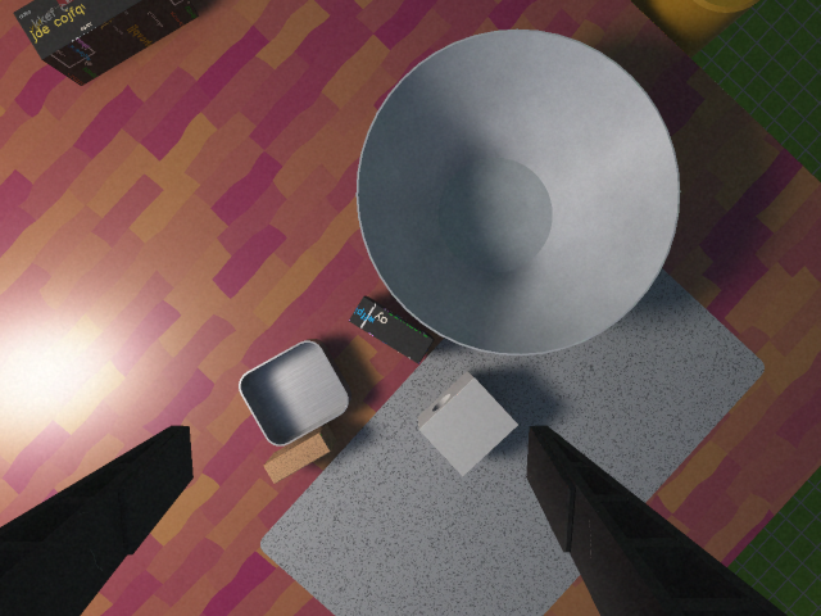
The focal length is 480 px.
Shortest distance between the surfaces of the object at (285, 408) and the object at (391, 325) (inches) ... 1.3 in
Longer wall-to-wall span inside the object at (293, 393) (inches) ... 2.9 in
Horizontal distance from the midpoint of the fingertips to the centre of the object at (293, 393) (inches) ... 3.4 in
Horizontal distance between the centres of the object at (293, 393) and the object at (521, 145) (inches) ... 9.1 in
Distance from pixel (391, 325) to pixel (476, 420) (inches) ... 4.0 in
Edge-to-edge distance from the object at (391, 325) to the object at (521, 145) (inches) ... 1.2 in
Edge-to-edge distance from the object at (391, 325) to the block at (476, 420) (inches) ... 1.5 in
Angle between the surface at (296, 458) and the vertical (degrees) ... 90 degrees
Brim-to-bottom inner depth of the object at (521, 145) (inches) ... 3.4 in
